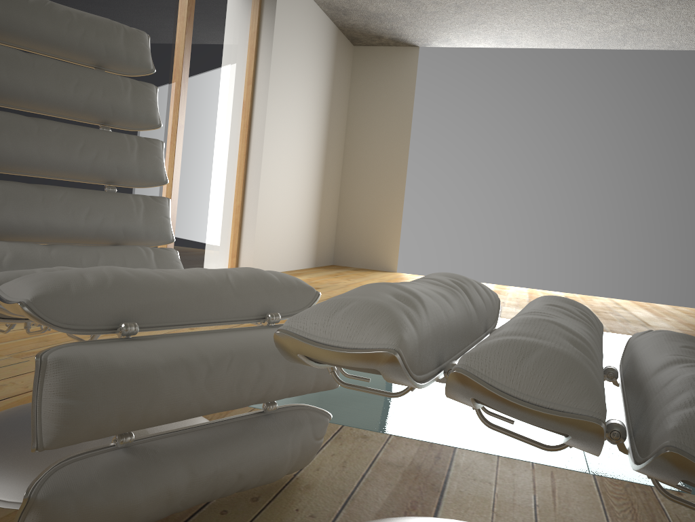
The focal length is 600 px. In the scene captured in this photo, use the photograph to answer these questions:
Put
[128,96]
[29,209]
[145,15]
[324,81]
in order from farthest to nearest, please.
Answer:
[324,81] > [145,15] > [128,96] > [29,209]

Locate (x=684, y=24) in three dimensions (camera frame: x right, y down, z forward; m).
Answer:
(2.87, -1.86, 5.13)

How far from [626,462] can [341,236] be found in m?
5.41

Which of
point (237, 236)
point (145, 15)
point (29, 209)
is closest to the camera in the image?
point (29, 209)

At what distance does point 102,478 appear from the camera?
823 mm

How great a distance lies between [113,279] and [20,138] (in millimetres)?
599

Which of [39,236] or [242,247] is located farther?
[242,247]

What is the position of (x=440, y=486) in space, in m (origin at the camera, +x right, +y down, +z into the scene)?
(0.18, 0.48, 1.19)

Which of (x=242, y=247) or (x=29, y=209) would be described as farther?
(x=242, y=247)

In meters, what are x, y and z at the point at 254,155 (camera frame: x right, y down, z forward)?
(-0.73, -0.69, 4.75)

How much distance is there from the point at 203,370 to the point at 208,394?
0.13 feet

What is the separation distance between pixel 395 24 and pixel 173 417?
5.57 meters

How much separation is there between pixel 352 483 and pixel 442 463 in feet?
0.81

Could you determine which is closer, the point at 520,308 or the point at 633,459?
the point at 633,459

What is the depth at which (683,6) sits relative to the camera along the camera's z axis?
4.76 meters

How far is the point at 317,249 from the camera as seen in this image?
6.22m

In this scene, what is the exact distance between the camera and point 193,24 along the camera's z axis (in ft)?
12.7

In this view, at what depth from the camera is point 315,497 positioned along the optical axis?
1.09 metres

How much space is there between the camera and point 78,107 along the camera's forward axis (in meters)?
1.45

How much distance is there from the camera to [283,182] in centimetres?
518

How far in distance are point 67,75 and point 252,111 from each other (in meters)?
3.40

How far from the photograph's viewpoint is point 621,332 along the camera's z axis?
3.63 metres

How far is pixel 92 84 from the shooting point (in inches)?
57.2
